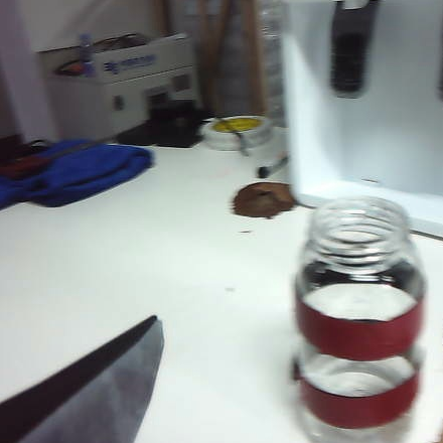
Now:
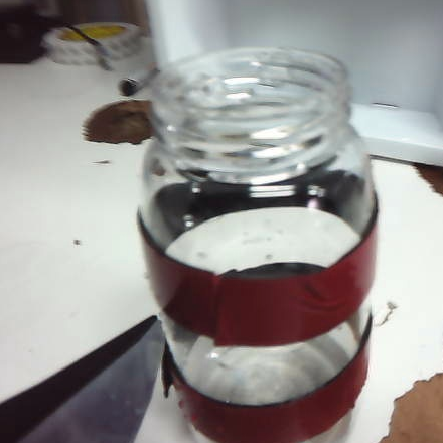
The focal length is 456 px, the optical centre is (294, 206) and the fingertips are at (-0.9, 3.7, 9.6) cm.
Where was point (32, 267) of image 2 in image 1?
[202, 304]
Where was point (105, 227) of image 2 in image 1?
[249, 280]
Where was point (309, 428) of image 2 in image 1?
[377, 418]
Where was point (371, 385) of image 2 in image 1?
[424, 404]
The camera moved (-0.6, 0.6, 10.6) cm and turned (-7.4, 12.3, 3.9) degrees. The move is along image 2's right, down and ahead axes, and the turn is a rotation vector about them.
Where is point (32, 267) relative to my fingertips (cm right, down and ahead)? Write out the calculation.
Match in image 1: (202, 304)
Lens distortion: small
With the camera's turn undone = (202, 304) rotated by (7.4, -12.3, -3.9) degrees = (102, 258)
Disparity in x = 102 - 32 = 70 px
Pixels from centre = 102 - 294 = -192 px
Depth = (focal length * move right - pixels from centre * move ahead) / disparity = (456 * (-0.6) - (-192) * 10.6) / 70 = (-273.6 - (-2035.2)) / 70 = 1761.6 / 70 = 25.2 cm
Right of the camera: about -14.3 cm
Down from the camera: about 3.3 cm
From the fingertips = (right, down, depth) - fingertips = (-14.3, 3.3, 25.2) - (-0.9, 3.7, 9.6) = (-13.4, -0.4, 15.6) cm
Would closing now pinch that exact spot? no
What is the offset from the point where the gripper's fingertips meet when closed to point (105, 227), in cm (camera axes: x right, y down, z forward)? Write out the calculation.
Match in image 1: (249, 280)
Lens distortion: small
With the camera's turn undone = (249, 280) rotated by (7.4, -12.3, -3.9) degrees = (151, 229)
Disparity in x = 151 - 105 = 46 px
Pixels from centre = 151 - 294 = -143 px
Depth = (focal length * move right - pixels from centre * move ahead) / disparity = (456 * (-0.6) - (-143) * 10.6) / 46 = (-273.6 - (-1515.8)) / 46 = 1242.2 / 46 = 27.0 cm
Right of the camera = (x - centre x) * depth / focal length = (105 - 294) * 27.0 / 456 = -11.2 cm
Down from the camera = (y - centre y) * depth / focal length = (227 - 206) * 27.0 / 456 = 1.2 cm
From the fingertips = (right, down, depth) - fingertips = (-11.2, 1.2, 27.0) - (-0.9, 3.7, 9.6) = (-10.3, -2.5, 17.4) cm
Would closing now pinch that exact spot? no
